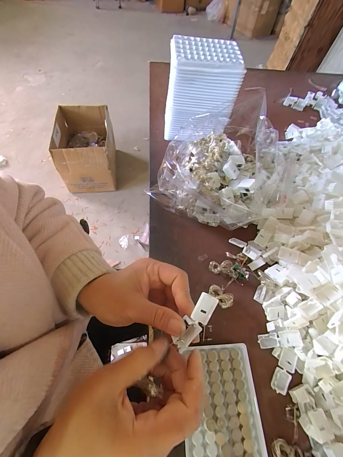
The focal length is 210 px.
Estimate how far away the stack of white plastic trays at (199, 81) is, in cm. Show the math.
Edge pixels: (185, 35), (185, 137)
Actual span ≈ 21.5 cm
Span in the image = 137 - 35 = 102 px
Depth = focal length · actual span / span in the image = 210 · 21.5 / 102 = 44.3 cm
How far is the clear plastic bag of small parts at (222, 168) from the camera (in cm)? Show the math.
Edge pixels: (148, 194), (278, 132)
Actual span ≈ 25.9 cm
Span in the image = √((278 - 148)² + (194 - 132)²) = 144 px
Depth = focal length · actual span / span in the image = 210 · 25.9 / 144 = 37.8 cm
